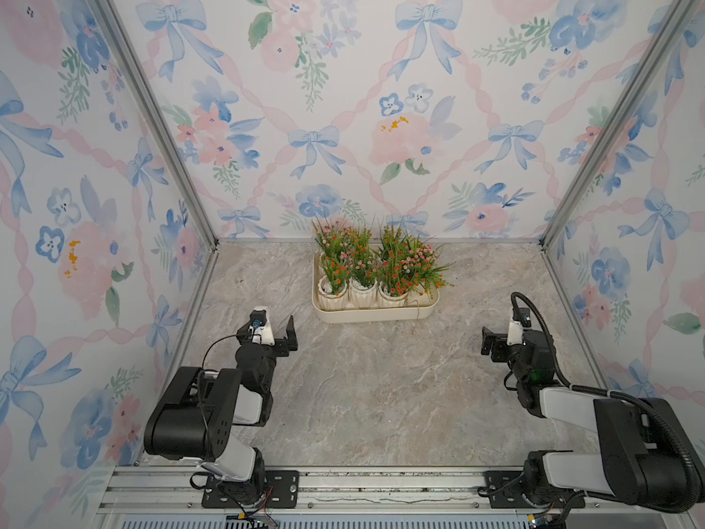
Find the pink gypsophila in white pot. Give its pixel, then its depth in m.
(332, 239), 1.001 m
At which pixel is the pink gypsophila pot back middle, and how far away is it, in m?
(364, 281), 1.017 m
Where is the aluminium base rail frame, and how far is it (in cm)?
(451, 501), 74.9 cm
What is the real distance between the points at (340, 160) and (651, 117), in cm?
78.1
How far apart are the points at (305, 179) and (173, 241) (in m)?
0.431
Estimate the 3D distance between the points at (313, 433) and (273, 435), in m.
0.095
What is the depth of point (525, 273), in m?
1.145
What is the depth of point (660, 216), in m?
0.804
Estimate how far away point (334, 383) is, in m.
0.914
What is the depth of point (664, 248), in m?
0.796
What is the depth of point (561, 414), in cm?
61.6
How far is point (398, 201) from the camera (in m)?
1.152
